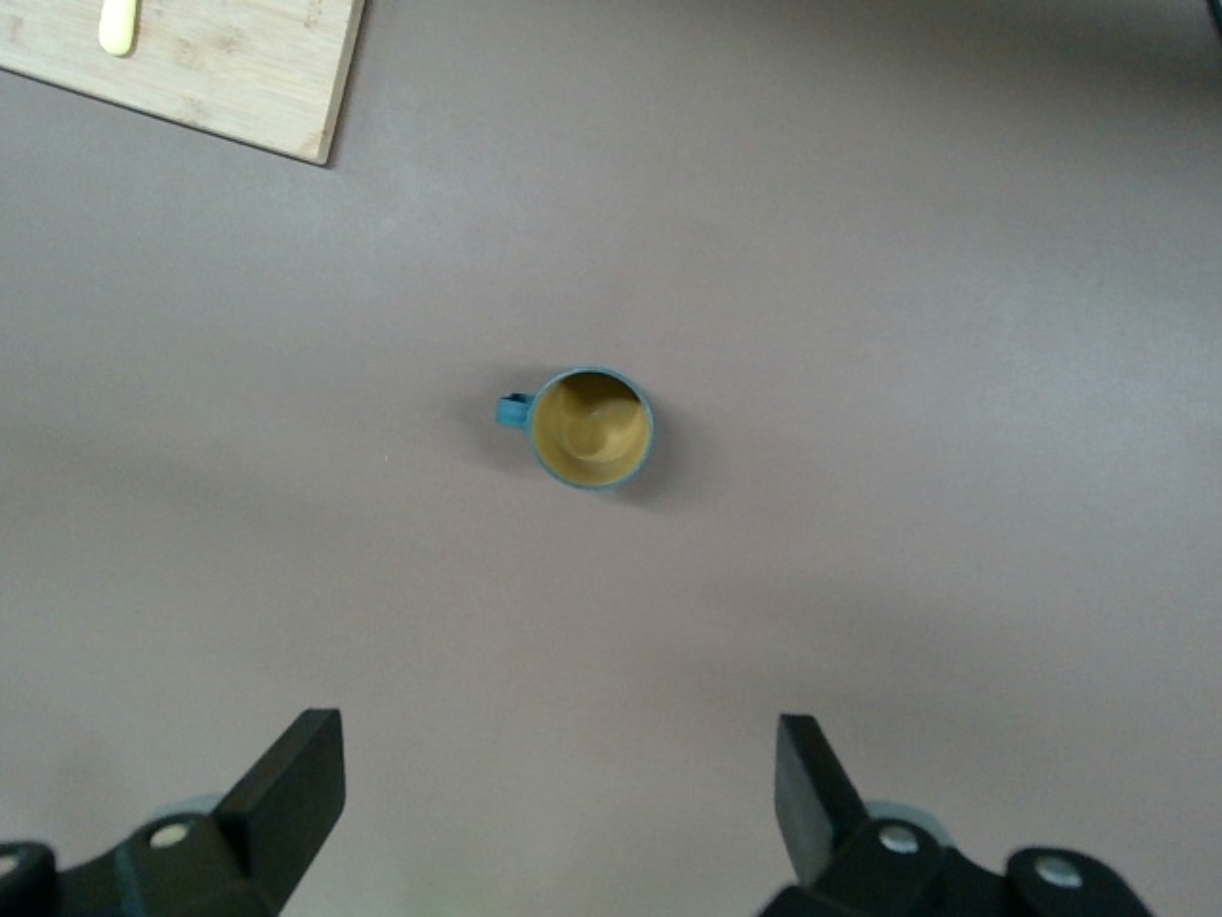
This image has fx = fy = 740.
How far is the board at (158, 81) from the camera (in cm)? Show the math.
Actual size ≈ 22.6 cm
Endpoints: (44, 81), (344, 81)
Size in pixels = 344 - 44 = 300 px
Depth = focal length × actual size / size in pixels = 740 × 22.6 / 300 = 55.7 cm
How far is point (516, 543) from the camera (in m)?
0.596
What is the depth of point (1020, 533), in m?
0.580
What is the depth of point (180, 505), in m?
0.601
